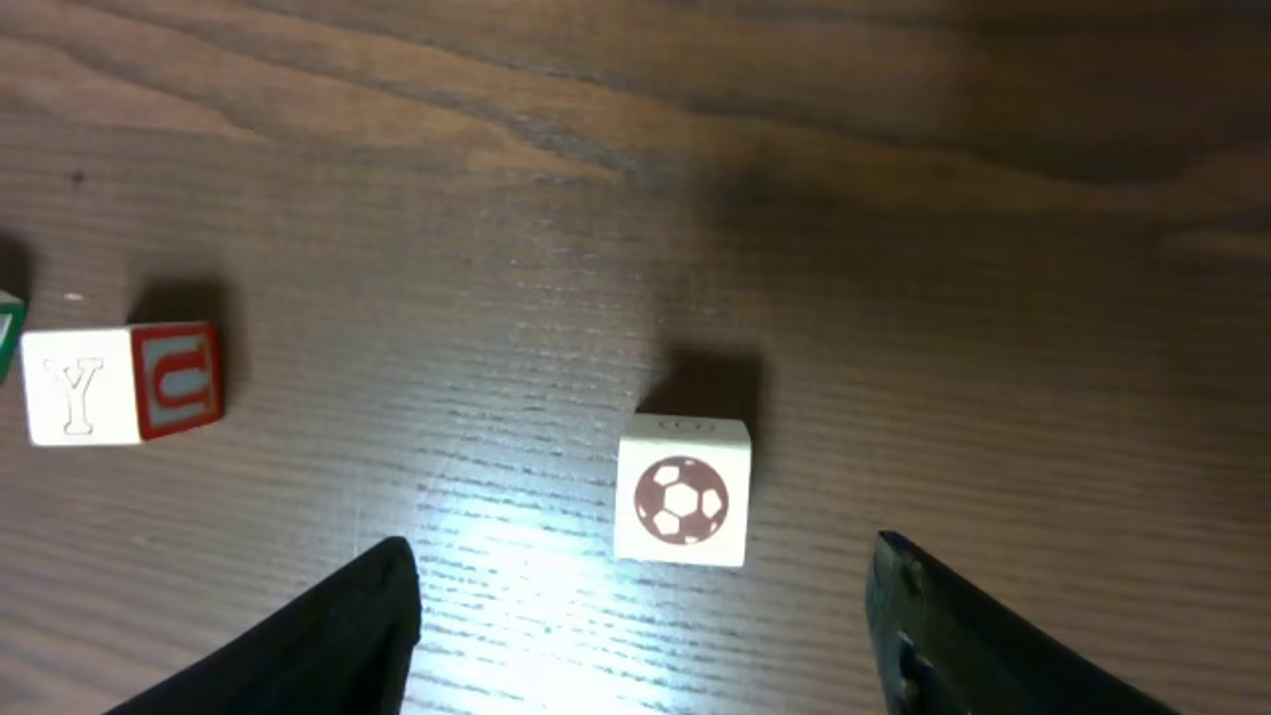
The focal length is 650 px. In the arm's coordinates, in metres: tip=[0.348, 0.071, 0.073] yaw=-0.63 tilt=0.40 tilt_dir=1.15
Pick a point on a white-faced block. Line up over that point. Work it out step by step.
White-faced block: pixel (682, 509)
Spot straight below the gripper: (650, 500)
Error right in the picture: about 0.008 m
Error up in the picture: about -0.002 m
Picture right, in the arm's axes = (cos(yaw), sin(yaw)) = (cos(-0.63), sin(-0.63)) = (0.808, -0.589)
Picture up, in the arm's axes = (-sin(yaw), cos(yaw)) = (0.589, 0.808)
Move = error right * picture right + error up * picture up = 0.008 * (0.808, -0.589) + (-0.002) * (0.589, 0.808) = (0.005, -0.006) m
New position = tip + move = (0.348, 0.071) + (0.005, -0.006) = (0.353, 0.065) m
Length of the move = sqrt(0.005^2 + (-0.006)^2) = 0.008 m
Already lined up (within 0.02 m)? 0.008 < 0.02, so yes
